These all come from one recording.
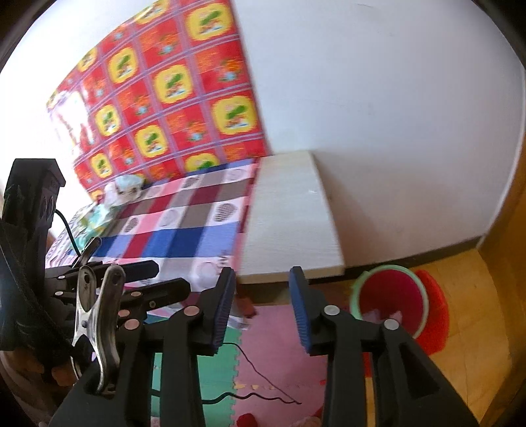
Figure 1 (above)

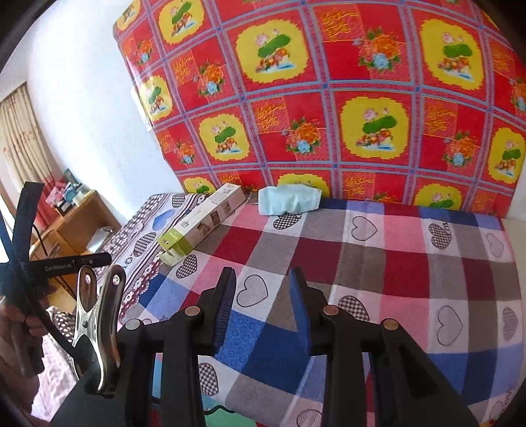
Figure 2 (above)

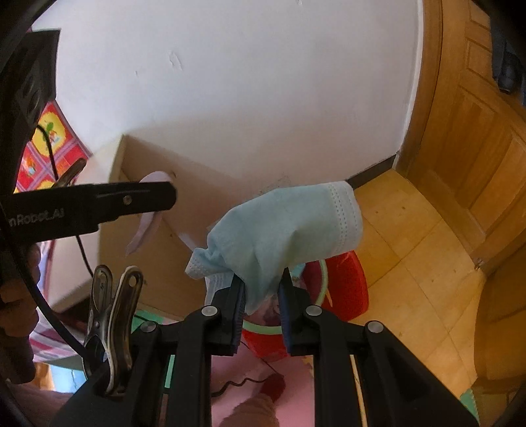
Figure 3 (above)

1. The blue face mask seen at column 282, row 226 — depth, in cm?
approx. 11 centimeters
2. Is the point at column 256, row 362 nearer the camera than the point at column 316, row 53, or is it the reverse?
the point at column 316, row 53
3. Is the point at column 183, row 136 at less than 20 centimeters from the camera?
no
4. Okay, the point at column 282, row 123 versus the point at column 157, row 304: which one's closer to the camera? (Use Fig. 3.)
the point at column 157, row 304
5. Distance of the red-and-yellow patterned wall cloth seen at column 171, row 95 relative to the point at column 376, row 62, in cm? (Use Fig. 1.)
approx. 57 centimeters
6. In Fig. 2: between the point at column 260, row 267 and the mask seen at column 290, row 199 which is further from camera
the mask seen at column 290, row 199
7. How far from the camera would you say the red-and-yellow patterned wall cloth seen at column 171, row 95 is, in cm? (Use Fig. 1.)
approx. 45 centimeters
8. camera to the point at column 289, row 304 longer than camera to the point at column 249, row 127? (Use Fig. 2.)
no
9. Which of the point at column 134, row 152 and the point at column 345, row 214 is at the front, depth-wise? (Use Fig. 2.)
the point at column 345, row 214
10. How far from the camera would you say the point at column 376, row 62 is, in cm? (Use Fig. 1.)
approx. 35 centimeters
